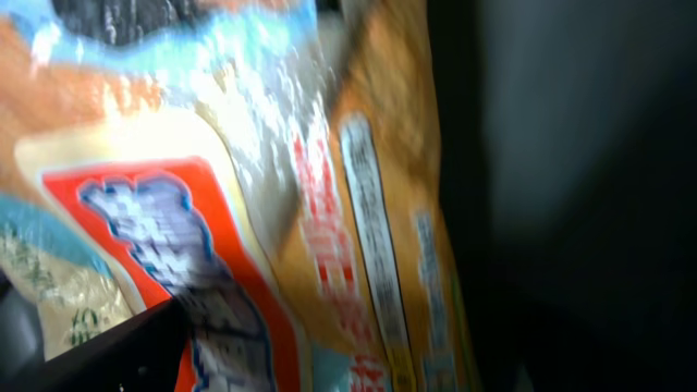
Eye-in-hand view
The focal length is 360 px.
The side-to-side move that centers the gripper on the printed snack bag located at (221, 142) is 2.5 centimeters to the left.
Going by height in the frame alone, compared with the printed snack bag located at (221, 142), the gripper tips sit lower.
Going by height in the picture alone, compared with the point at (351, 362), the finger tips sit higher.
